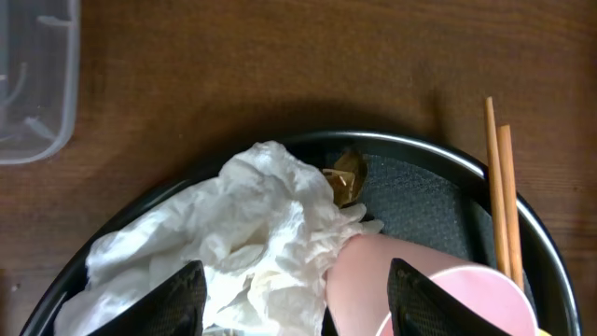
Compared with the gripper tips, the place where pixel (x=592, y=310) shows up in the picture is lower.
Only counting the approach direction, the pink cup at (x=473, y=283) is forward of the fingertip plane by 2.0 cm.
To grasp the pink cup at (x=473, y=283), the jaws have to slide right.
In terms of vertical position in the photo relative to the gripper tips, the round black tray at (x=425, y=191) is further up.
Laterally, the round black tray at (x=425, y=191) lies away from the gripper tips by 8.6 cm right.
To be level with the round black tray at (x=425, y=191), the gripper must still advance 10.5 cm.
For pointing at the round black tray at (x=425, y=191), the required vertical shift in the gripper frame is down.
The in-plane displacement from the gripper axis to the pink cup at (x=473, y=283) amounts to 7.3 cm right and 2.5 cm down.
